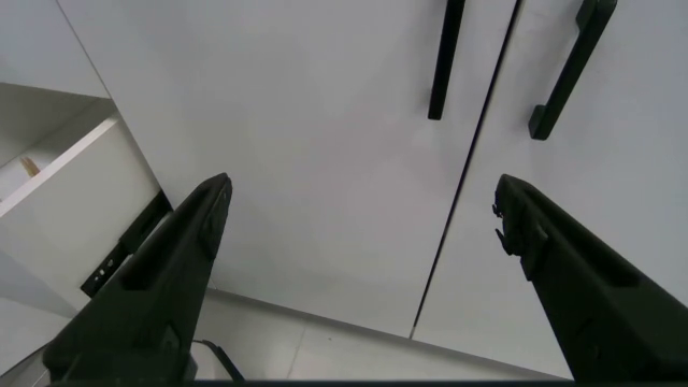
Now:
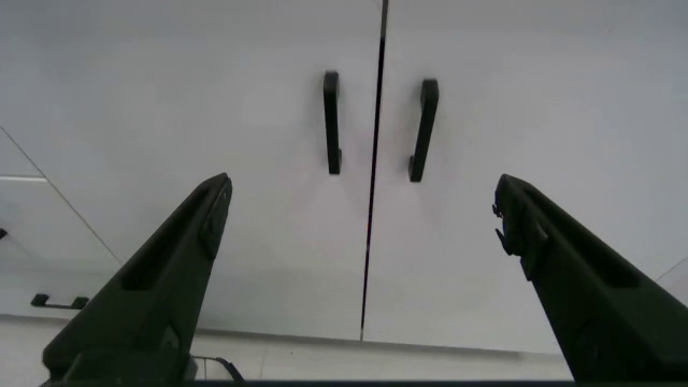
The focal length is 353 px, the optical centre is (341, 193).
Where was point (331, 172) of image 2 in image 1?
[430, 117]
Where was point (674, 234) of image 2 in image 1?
out of view
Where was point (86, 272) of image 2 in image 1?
hidden
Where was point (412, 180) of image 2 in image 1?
[534, 137]
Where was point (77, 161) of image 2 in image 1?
[145, 83]
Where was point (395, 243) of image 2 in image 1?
[481, 226]
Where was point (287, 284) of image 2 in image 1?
[342, 259]
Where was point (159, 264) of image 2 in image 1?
on the gripper
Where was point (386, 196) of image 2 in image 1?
[487, 161]
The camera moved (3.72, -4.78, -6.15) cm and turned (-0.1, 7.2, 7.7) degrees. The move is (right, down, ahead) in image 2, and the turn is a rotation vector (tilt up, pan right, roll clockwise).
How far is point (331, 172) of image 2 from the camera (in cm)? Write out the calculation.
In image 1: (430, 117)
Lens distortion: small
Corrected for the turn = (430, 117) rotated by (0.1, -7.2, -7.7) degrees = (374, 110)
Shift in y = 110 - 172 = -62 px
Pixels from centre = 110 - 193 = -83 px
Depth = (focal length * move down - pixels from centre * move ahead) / shift = (353 * (-4.78) - (-83) * (-6.15)) / (-62) = (-1687.34 - 510.45) / (-62) = -2197.79 / (-62) = 35.4 cm
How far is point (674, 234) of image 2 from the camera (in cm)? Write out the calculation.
In image 1: out of view, so can't triangulate
Depth by eye ~ 40.8 cm
